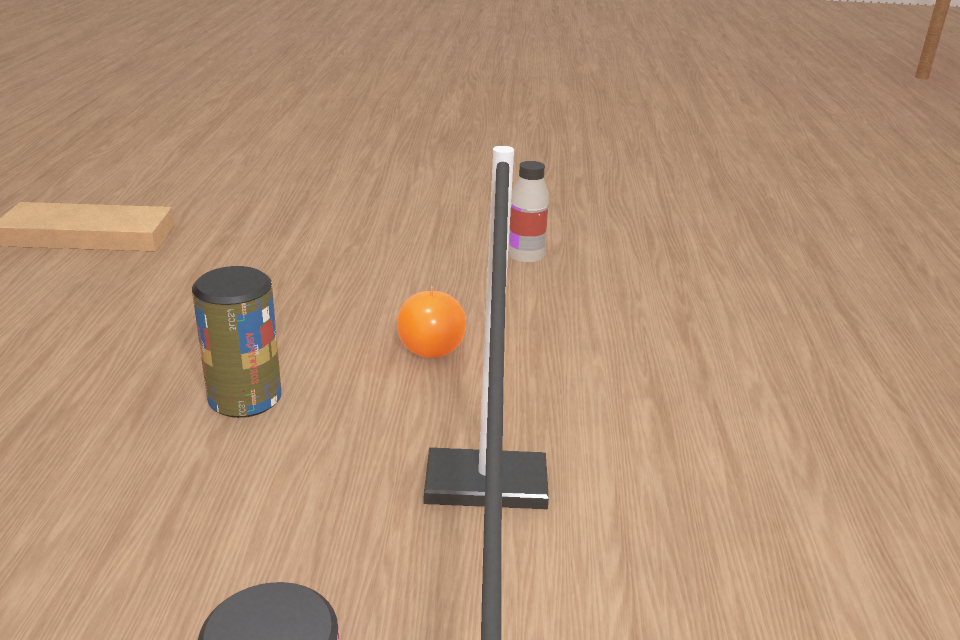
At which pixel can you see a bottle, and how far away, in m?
(528,213), 1.057 m

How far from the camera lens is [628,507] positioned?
2.327 feet

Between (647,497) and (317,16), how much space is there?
1.91m

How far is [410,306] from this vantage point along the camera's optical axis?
0.86 m

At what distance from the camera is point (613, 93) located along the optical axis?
1.76 m

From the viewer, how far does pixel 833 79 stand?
1926mm

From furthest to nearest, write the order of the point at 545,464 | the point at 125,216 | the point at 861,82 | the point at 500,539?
the point at 861,82 → the point at 125,216 → the point at 545,464 → the point at 500,539

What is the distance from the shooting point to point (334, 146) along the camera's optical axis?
143.1 centimetres

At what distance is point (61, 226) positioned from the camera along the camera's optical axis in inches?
42.03

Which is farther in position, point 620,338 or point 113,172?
point 113,172

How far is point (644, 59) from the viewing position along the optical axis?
6.630 feet

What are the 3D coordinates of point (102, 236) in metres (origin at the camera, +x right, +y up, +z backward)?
(-0.452, 0.100, -1.066)

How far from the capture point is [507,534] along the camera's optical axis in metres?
0.68

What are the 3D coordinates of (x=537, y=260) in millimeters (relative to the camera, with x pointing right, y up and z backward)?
(71, 73, -1093)

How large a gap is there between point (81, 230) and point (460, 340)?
1.665 feet

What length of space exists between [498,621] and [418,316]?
0.50 meters

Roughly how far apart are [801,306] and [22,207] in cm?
95.1

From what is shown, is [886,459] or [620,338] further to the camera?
[620,338]

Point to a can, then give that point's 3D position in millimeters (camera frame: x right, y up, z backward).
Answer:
(237,340), at (-204, -17, -750)
